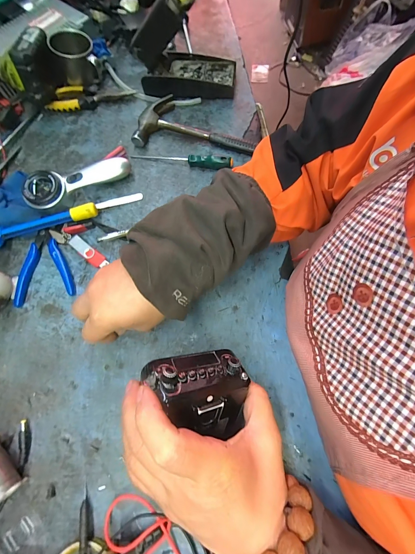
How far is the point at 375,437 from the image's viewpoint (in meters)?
0.185

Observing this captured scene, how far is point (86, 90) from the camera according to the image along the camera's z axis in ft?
1.581

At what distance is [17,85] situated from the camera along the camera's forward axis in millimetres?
431

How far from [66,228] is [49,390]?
0.216 metres

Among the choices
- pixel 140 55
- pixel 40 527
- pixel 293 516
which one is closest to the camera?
pixel 293 516

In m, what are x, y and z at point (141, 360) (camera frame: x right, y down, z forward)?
(-0.082, 0.104, 0.338)

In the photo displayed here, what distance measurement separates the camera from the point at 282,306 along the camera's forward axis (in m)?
0.353

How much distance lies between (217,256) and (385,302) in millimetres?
151

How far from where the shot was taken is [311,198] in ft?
1.047

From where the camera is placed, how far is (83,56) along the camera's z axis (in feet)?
1.473

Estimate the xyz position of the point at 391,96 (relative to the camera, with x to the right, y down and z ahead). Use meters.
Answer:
(0.149, -0.146, 0.215)

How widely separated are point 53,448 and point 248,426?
240mm

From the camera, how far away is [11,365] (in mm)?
345

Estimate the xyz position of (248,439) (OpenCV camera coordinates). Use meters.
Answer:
(0.033, 0.131, 0.219)

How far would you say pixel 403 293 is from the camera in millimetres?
170

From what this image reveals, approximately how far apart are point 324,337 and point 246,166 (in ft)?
0.703

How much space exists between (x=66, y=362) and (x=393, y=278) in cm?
36.1

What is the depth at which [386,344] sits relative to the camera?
0.181 m

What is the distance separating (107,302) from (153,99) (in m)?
0.409

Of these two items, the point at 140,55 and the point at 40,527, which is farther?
the point at 140,55

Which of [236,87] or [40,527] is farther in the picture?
[236,87]

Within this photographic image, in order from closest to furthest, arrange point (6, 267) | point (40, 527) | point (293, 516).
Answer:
point (293, 516), point (40, 527), point (6, 267)

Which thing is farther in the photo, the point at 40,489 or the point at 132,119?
the point at 132,119
